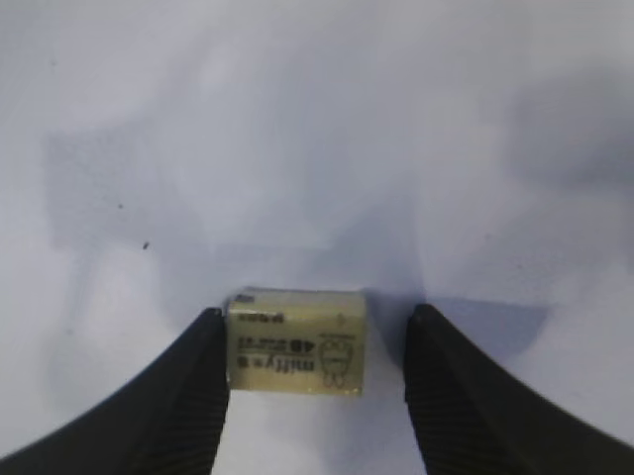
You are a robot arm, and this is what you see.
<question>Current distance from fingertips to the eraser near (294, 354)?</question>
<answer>roughly 0.011 m</answer>
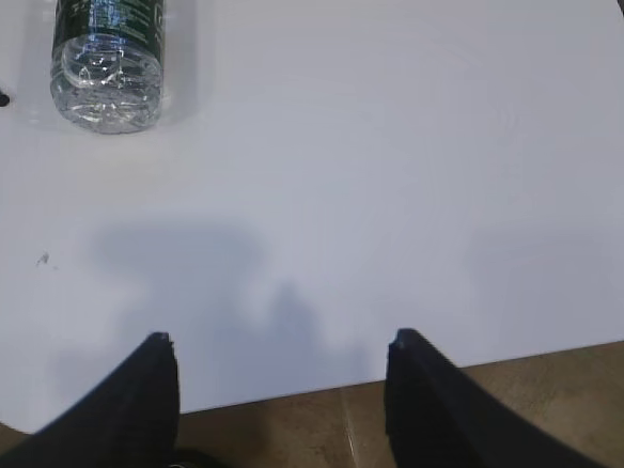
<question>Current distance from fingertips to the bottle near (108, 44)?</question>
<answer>roughly 0.229 m</answer>
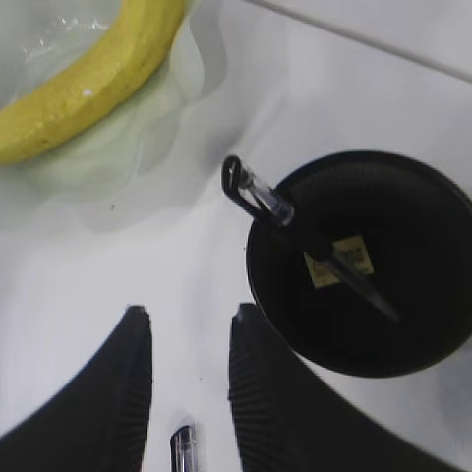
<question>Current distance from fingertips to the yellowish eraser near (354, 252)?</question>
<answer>roughly 0.154 m</answer>
